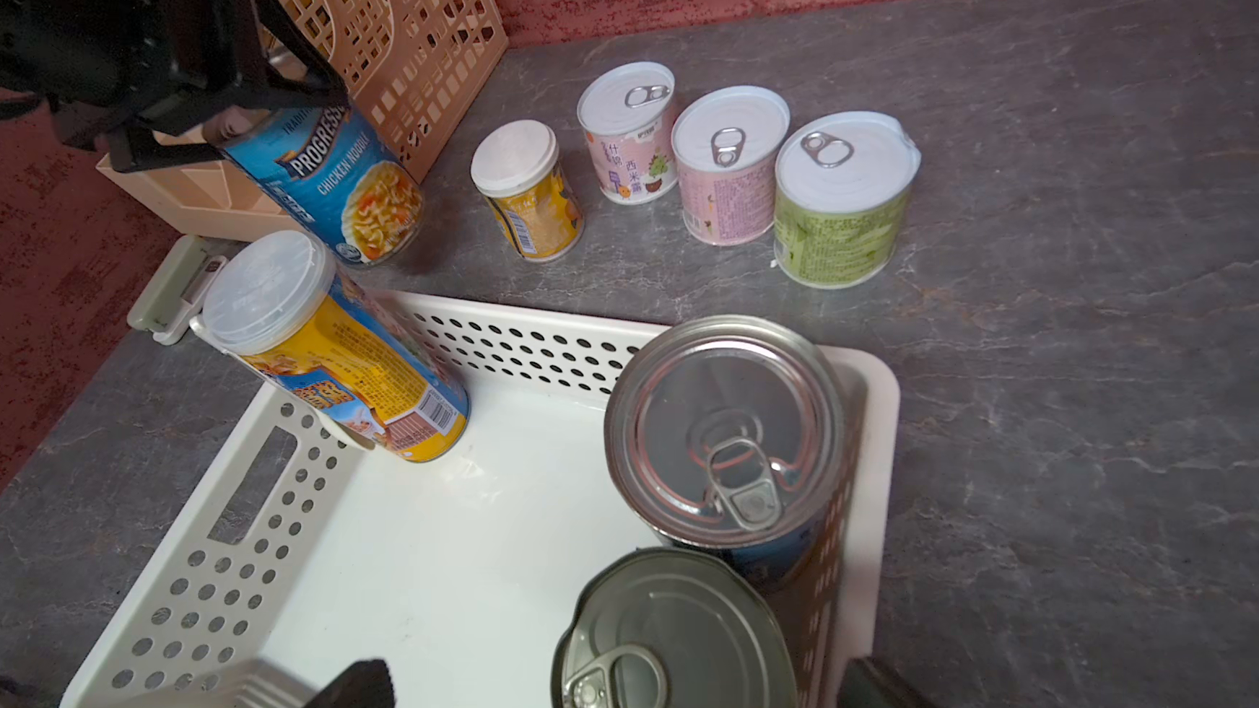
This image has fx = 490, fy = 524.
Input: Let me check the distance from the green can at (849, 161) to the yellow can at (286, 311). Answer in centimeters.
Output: Roughly 31 cm in a straight line.
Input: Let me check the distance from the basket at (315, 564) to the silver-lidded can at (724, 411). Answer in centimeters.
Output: Roughly 30 cm in a straight line.
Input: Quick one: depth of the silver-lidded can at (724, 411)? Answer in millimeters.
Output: The silver-lidded can at (724, 411) sits about 179 mm away.
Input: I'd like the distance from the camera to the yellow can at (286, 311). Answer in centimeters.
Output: Somewhere near 22 cm.
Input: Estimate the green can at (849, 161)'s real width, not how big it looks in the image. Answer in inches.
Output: Best guess: 3 in.
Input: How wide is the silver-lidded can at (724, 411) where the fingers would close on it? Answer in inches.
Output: Roughly 3 in.
